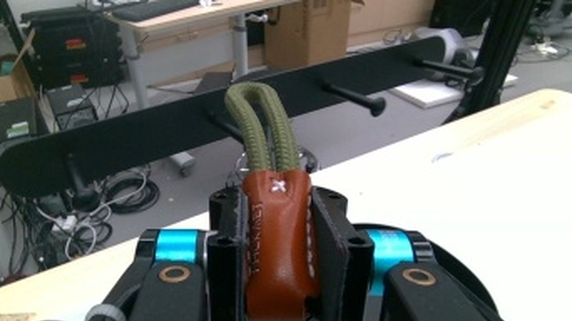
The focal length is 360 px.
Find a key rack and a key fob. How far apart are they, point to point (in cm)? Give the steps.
Key rack: at (219, 126), depth ~ 17.7 cm
Key fob: at (278, 246), depth ~ 9.1 cm
Difference in the image plane ~ 5.1 cm
Depth difference = 17.7 - 9.1 = 8.6 cm
Distance = sqrt(difference in the image plane**2 + depth difference**2) = sqrt(5.1**2 + 8.6**2) = 10.0 cm
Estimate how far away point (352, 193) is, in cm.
43.5
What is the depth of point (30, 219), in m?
1.347
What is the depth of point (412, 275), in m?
0.070
